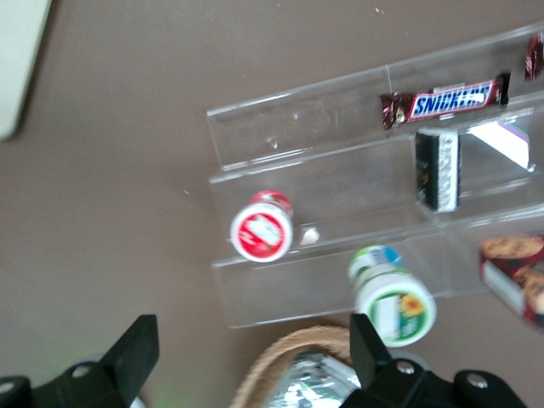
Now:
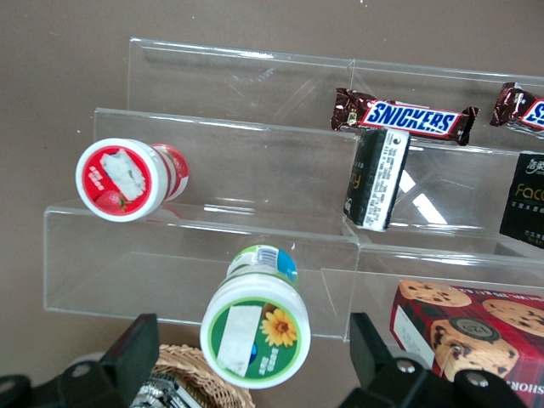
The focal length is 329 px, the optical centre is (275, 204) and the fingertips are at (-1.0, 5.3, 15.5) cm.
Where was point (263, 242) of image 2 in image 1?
[368, 244]
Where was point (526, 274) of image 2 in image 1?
out of view
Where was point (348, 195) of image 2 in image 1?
[418, 186]
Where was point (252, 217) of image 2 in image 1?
[350, 223]
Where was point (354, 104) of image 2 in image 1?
[398, 104]
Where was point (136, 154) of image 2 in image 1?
[268, 214]
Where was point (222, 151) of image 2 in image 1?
[310, 181]
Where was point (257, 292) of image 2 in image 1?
[389, 288]
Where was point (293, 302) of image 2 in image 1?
[415, 287]
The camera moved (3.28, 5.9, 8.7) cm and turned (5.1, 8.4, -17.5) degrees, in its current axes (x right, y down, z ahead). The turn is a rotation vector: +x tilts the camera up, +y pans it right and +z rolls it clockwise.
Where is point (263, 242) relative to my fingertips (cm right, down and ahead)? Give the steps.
Match in image 1: (368, 244)
Lens distortion: small
With the camera's turn undone = (368, 244) rotated by (-5.1, -8.4, 17.5) degrees = (299, 291)
Parallax in y = 291 - 242 = 49 px
Pixels from centre = 291 - 204 = 87 px
Depth = (focal length * move down - pixels from centre * move ahead) / parallax = (329 * 5.9 - 87 * 8.7) / 49 = (1941.1 - 756.9) / 49 = 1184.2 / 49 = 24.2 cm
Right of the camera = (x - centre x) * depth / focal length = (263 - 275) * 24.2 / 329 = -0.9 cm
Down from the camera = (y - centre y) * depth / focal length = (242 - 204) * 24.2 / 329 = 2.8 cm
From the fingertips = (right, down, depth) - fingertips = (-0.9, 2.8, 24.2) - (-1.0, 5.3, 15.5) = (0.1, -2.5, 8.7) cm
Between the fingers? no
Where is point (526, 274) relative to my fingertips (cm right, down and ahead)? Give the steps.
Match in image 1: out of view, so can't triangulate
Depth by eye ≈ 24.3 cm
Right of the camera ≈ 18.8 cm
Down from the camera ≈ 5.3 cm
From the fingertips = (right, down, depth) - fingertips = (18.8, 5.3, 24.3) - (-1.0, 5.3, 15.5) = (19.8, 0.0, 8.8) cm
Between the fingers? no
